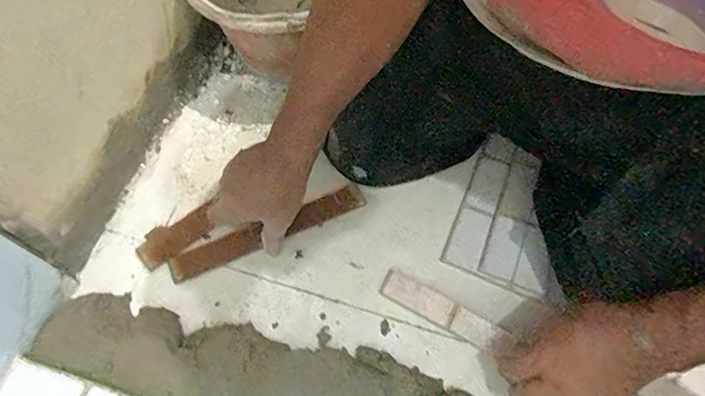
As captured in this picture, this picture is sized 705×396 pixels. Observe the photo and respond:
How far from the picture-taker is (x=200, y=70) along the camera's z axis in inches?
26.65

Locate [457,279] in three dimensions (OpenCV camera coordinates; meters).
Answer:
(0.123, 0.095, 0.555)

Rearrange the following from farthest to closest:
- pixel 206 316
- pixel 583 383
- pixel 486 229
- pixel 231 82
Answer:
pixel 231 82 > pixel 486 229 > pixel 206 316 > pixel 583 383

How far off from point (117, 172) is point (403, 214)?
364mm

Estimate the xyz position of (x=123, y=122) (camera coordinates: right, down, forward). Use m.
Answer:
(-0.286, -0.094, 0.570)

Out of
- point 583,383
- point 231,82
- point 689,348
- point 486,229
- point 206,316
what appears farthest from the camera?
point 231,82

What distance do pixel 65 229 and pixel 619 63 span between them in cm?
55.7

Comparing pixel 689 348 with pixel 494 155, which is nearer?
pixel 689 348

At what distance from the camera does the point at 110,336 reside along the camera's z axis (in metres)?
0.493

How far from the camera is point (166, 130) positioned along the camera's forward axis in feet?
2.091

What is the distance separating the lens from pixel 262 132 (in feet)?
2.098

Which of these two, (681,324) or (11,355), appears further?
(11,355)

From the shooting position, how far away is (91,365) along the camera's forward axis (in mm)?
472

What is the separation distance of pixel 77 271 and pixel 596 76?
1.880ft

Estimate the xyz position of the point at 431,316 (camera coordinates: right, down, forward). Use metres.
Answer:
(0.089, 0.134, 0.533)

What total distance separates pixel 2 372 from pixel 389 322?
1.304ft

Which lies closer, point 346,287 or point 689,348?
point 689,348

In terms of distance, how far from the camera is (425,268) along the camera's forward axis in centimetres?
56.4

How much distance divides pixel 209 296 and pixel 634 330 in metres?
0.425

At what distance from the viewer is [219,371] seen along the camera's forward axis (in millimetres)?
483

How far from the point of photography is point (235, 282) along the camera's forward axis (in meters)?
0.544

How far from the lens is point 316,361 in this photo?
19.90 inches

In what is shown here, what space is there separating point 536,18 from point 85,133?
47.0cm
